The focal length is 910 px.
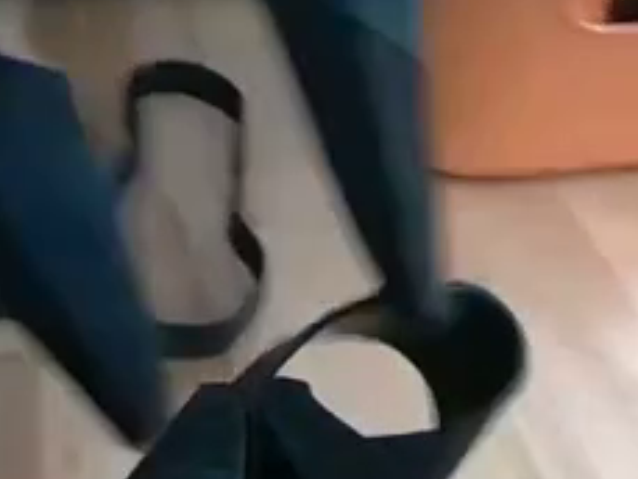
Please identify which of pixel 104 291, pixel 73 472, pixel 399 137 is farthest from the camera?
pixel 73 472

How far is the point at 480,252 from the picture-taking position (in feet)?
1.10

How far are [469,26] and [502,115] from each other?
4.1 centimetres

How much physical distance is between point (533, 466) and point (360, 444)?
0.20 metres

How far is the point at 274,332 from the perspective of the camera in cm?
29.1

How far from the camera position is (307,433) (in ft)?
0.29

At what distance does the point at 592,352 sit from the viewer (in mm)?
310

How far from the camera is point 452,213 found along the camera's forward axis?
350mm

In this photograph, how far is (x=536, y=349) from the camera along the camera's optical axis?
1.007 feet

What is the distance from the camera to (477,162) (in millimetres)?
354

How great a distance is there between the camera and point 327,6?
107 millimetres

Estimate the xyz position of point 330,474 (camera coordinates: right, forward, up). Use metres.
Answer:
(0.001, 0.080, -0.021)

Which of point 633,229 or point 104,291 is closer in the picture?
point 104,291

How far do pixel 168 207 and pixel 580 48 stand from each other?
14.8 centimetres

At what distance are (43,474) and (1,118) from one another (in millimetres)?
136

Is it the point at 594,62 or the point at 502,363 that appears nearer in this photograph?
the point at 502,363

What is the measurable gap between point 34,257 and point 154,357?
25mm

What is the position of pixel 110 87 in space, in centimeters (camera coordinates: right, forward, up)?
(-8.8, 37.4, 6.4)

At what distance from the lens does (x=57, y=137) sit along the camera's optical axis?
0.15m

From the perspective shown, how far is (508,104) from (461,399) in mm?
208

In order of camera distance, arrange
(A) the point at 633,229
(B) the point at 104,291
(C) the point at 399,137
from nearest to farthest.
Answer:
(C) the point at 399,137
(B) the point at 104,291
(A) the point at 633,229

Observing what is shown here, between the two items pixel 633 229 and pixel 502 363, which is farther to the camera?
pixel 633 229

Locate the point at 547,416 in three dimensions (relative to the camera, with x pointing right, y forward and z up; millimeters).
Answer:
(68, 287, -54)
